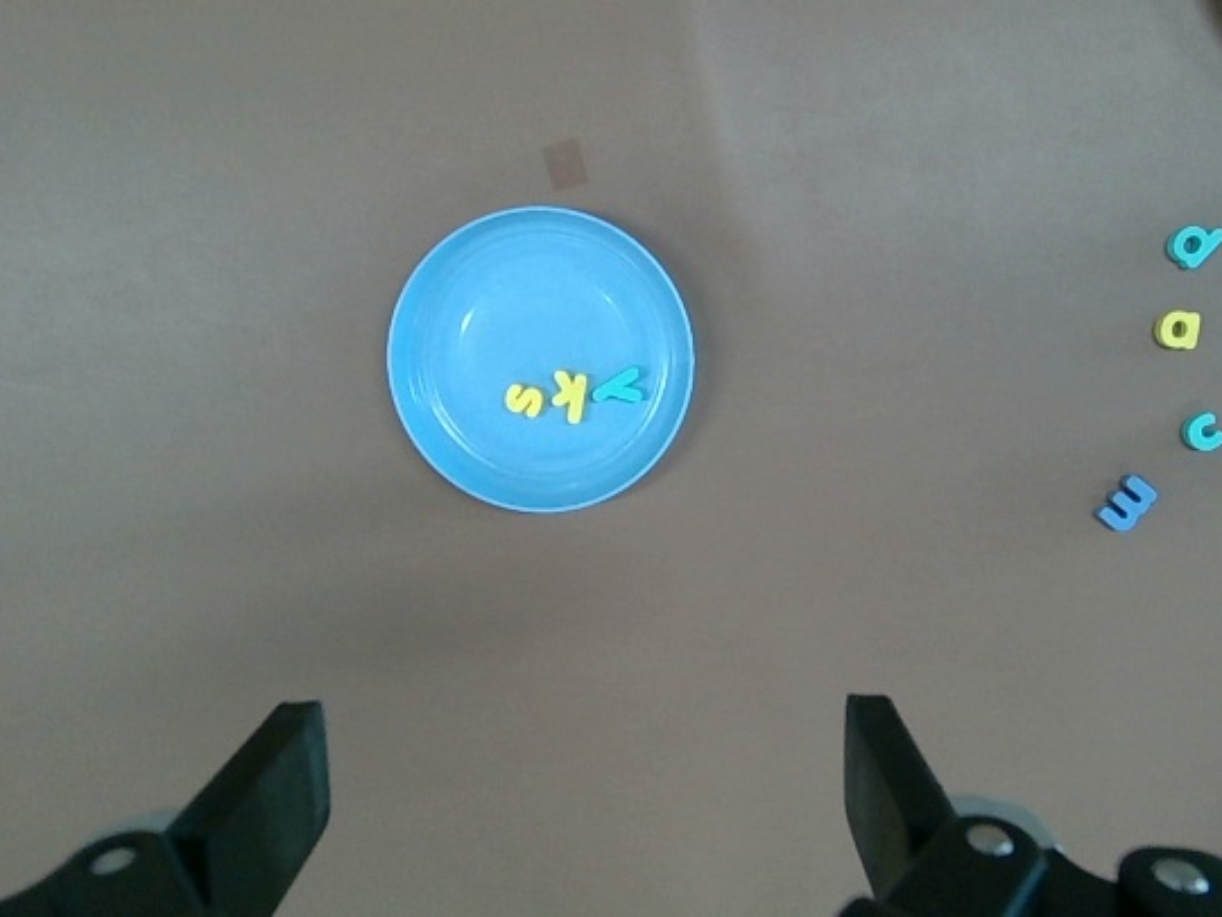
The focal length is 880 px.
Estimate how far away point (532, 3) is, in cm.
56.7
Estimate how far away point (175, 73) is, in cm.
57.7
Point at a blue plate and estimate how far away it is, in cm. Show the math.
Pixel: (539, 345)
Edge pixels: (388, 358), (693, 358)
Size in pixels = 693 - 388 = 305 px
True size ≈ 19.8 cm
Distance = focal length · true size / size in pixels = 880 · 19.8 / 305 = 57.1 cm
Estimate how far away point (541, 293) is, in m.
0.58
